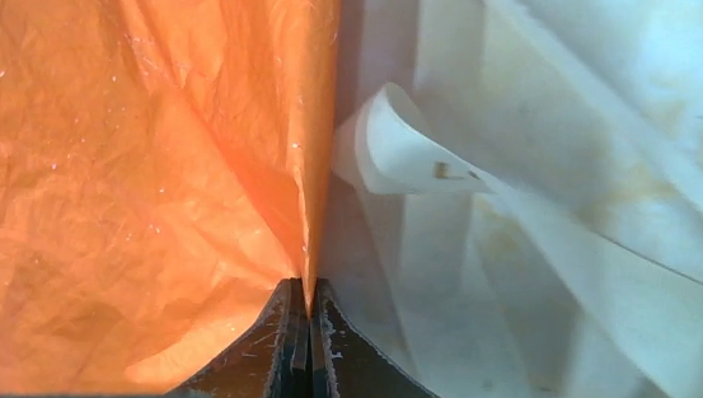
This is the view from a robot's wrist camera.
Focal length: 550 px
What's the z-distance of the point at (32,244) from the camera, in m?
The depth is 0.203 meters.
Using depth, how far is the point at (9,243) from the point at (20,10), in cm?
The distance is about 9.0 centimeters.
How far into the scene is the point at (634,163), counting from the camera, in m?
Depth: 0.117 meters.
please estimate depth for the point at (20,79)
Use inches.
It's roughly 8.0 inches from the lens.
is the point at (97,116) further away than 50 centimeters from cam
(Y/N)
N
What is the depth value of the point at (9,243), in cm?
I'd estimate 20.9 centimeters.
